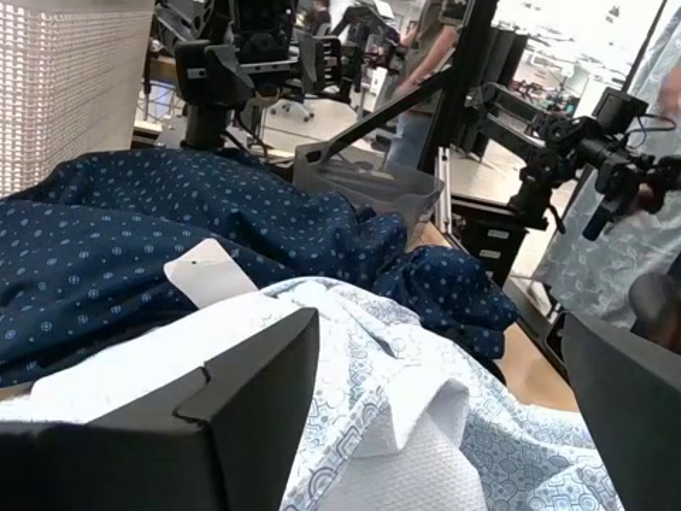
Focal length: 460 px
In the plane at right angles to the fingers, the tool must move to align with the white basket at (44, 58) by 10.3 inches left and 3.1 inches up.
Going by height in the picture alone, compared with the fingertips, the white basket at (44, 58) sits higher.
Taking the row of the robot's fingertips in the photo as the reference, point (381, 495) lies below it.
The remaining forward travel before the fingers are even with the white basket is 9.9 inches.
